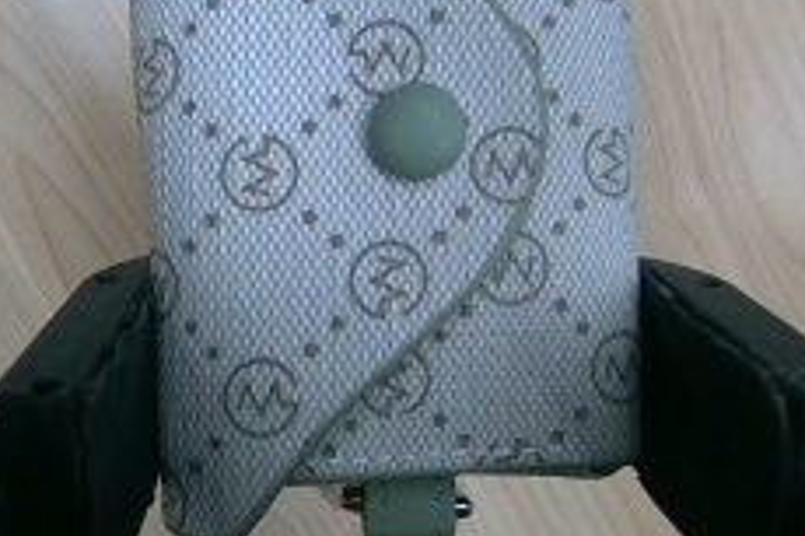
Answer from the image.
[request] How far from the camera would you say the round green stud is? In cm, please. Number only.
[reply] 8.0
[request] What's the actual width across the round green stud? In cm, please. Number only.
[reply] 1.0
